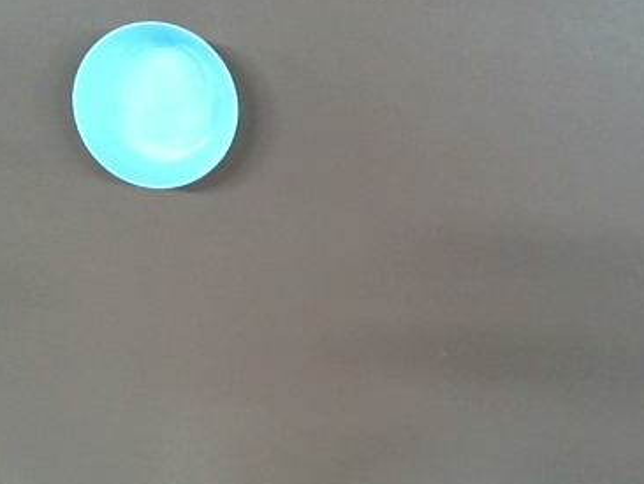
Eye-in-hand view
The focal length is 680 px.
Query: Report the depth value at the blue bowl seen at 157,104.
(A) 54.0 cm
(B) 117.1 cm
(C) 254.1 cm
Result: (A)
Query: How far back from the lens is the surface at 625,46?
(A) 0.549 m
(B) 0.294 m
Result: (A)
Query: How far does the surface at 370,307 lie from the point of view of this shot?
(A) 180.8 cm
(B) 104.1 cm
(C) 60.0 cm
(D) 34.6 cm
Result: (C)
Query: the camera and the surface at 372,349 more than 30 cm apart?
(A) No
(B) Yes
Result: (B)
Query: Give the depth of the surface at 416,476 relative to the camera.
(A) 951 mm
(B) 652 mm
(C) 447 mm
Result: (B)
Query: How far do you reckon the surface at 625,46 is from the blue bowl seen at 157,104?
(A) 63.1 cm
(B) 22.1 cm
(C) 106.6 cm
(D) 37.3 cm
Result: (D)
